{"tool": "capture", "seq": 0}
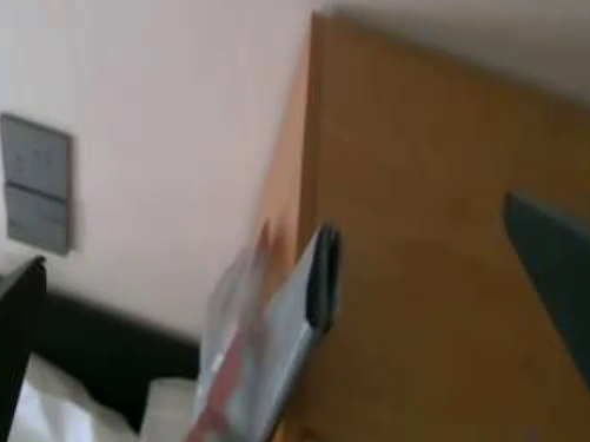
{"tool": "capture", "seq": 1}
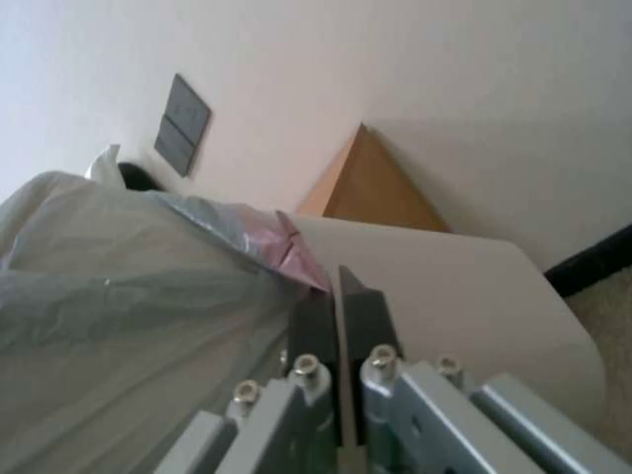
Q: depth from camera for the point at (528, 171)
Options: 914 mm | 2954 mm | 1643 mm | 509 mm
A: 509 mm
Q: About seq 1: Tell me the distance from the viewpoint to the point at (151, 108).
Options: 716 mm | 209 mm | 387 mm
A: 716 mm
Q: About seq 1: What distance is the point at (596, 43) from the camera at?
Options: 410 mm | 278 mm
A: 410 mm
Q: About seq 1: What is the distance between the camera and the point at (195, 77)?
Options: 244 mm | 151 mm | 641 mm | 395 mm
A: 641 mm
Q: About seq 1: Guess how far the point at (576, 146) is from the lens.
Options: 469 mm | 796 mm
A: 469 mm
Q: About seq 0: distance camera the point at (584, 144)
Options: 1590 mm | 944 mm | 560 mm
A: 560 mm
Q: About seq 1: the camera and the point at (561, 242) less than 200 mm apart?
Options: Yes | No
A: No
